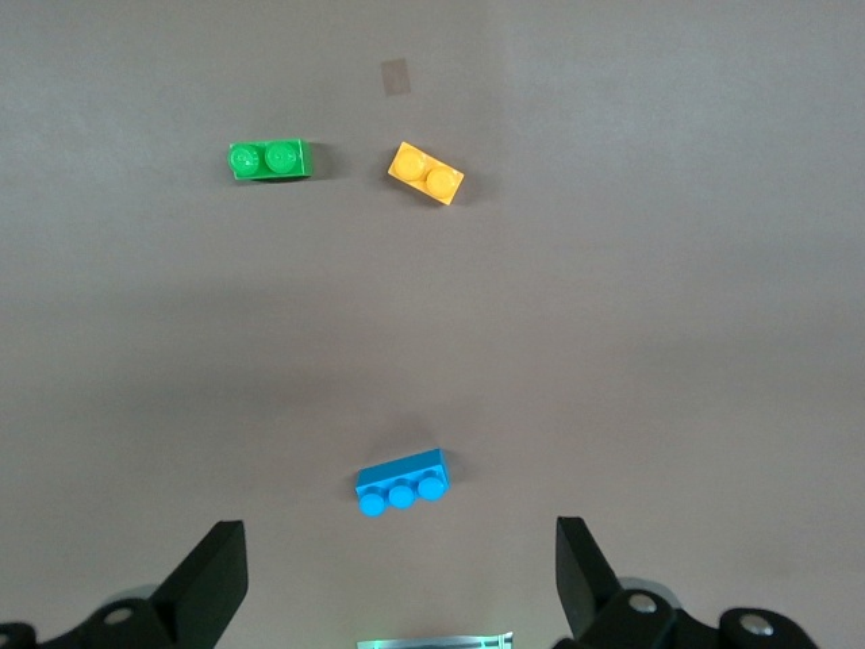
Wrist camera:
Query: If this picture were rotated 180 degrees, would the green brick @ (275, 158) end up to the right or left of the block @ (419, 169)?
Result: Right.
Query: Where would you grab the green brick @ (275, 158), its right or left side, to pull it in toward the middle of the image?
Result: Right.
